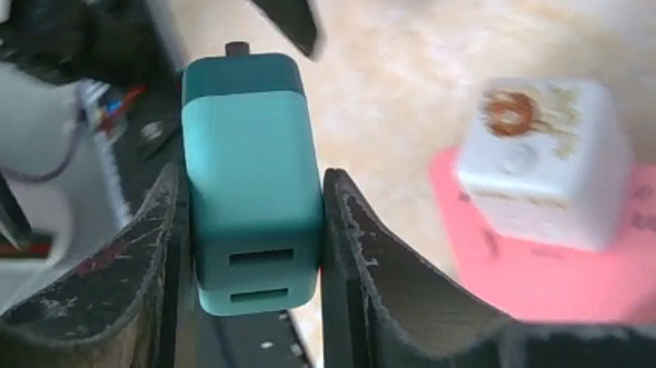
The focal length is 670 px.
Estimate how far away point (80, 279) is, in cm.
8.6
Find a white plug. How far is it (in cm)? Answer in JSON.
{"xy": [547, 160], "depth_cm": 26.9}
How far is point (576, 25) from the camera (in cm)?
36.7
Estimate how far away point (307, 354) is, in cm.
44.2
